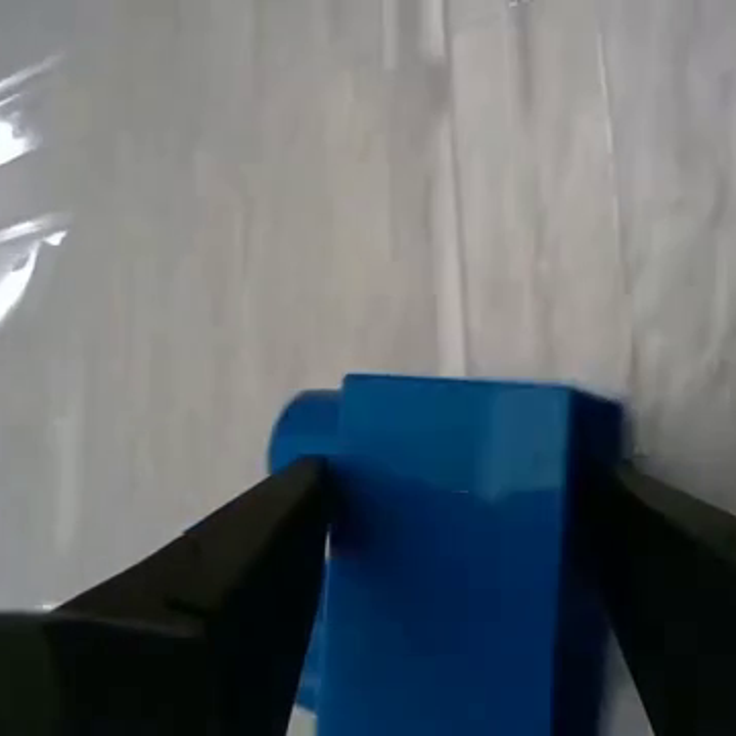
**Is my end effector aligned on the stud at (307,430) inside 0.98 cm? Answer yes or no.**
no

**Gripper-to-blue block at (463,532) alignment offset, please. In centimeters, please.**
0.3 cm to the right / 0.2 cm down

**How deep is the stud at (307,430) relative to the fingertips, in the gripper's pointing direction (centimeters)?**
1.2 cm

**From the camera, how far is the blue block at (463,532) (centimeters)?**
10.1 cm

